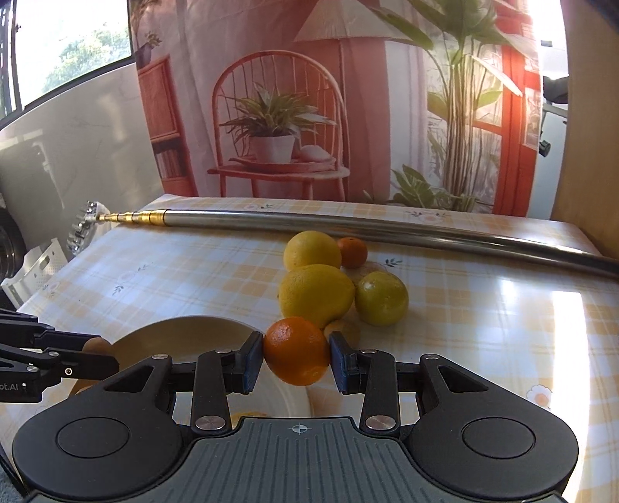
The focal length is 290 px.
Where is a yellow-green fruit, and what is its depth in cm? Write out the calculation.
Position in the image: (381, 298)
Opposite edges: (380, 326), (383, 271)
Span in the image = sqrt((383 - 380)**2 + (326 - 271)**2) = 55 px
True span ~ 4.9 cm
Depth = focal length * true span / span in the image = 290 * 4.9 / 55 = 25.8 cm
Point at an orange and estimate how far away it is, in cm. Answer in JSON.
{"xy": [296, 351], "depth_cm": 12.0}
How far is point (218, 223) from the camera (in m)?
0.441
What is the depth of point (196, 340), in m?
0.233
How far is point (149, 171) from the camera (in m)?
1.218
